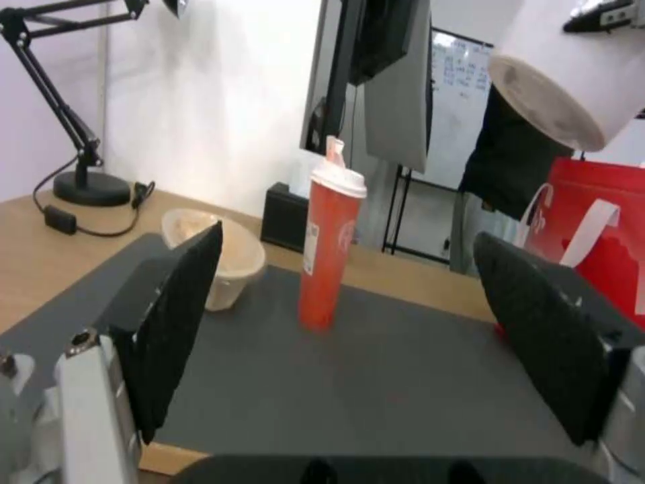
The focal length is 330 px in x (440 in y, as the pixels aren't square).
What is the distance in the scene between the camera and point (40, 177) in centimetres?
87.3

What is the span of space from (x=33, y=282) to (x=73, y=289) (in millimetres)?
56

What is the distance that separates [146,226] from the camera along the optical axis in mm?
678

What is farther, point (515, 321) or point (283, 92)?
point (283, 92)

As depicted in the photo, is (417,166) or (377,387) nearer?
(377,387)

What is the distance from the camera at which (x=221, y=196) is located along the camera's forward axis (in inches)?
36.27

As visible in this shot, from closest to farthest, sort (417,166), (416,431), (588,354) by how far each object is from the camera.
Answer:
(588,354) → (416,431) → (417,166)

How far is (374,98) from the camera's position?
2.123m

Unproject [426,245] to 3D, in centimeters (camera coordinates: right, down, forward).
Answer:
(103.8, 2.6, 321.6)

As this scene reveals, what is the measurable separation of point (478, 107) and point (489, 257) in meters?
3.192

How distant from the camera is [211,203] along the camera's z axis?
3.030 feet

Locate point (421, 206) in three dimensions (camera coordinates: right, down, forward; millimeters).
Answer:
(968, -252, 3142)

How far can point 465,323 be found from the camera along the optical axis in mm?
658

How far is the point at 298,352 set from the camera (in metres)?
0.447

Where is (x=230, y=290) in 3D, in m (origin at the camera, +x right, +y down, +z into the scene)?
(-0.127, 0.051, 0.452)

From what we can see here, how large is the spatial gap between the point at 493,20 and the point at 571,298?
11.300 ft

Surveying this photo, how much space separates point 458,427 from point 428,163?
280.7 cm

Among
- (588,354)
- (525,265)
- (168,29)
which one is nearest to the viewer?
(588,354)

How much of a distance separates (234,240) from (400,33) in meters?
0.597

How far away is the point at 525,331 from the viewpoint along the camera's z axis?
100 mm

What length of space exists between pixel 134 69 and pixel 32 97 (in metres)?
0.264

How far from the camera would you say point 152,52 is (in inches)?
33.41

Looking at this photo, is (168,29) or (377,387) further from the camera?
(168,29)
